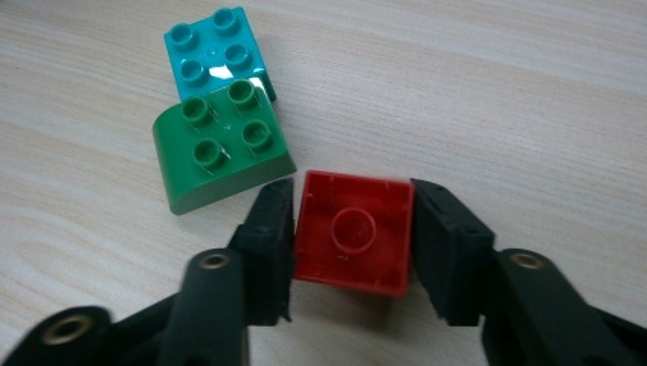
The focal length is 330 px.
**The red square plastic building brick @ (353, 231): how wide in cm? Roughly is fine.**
3

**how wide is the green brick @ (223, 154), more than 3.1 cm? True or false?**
True.

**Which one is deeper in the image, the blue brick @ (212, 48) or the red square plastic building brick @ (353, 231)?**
blue brick

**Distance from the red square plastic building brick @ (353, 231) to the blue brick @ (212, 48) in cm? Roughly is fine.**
8

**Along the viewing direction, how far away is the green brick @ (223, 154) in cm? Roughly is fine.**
10

